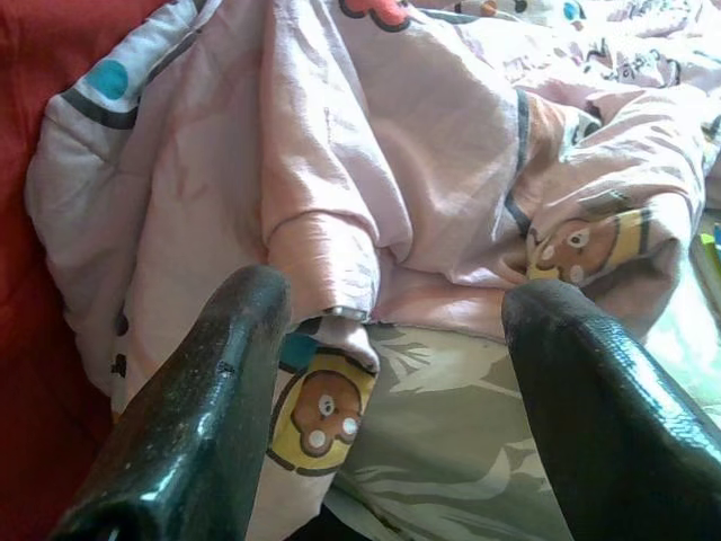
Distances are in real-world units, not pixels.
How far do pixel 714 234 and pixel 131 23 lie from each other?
48.8 cm

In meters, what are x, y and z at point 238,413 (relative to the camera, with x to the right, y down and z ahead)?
(-0.018, 0.021, 0.065)

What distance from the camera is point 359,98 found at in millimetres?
251

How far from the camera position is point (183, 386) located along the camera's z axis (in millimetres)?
61

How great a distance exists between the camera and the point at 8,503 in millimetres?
310

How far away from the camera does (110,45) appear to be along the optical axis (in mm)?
286

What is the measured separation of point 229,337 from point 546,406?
5.8 centimetres

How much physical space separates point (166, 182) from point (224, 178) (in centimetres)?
3.3

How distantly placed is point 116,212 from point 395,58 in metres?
0.190

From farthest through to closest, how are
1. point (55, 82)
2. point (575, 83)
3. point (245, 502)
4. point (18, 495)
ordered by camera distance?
point (575, 83) > point (18, 495) > point (55, 82) > point (245, 502)

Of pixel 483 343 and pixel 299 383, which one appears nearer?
pixel 299 383

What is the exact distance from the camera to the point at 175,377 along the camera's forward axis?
0.063m

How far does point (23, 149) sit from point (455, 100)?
24.8 cm

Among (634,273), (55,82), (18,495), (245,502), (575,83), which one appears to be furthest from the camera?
(575,83)

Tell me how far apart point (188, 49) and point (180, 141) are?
0.290 ft

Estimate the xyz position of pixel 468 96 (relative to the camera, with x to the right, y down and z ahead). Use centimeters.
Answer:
(6.4, -10.3, 27.0)

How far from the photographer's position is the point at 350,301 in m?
0.193

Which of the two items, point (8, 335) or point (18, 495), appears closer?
point (8, 335)

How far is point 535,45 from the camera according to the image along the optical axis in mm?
437

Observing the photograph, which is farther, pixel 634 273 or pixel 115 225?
pixel 115 225

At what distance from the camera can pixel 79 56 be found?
0.861ft

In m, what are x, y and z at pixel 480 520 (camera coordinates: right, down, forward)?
(0.080, 0.170, 0.303)

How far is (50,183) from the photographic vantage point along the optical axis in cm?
26.3
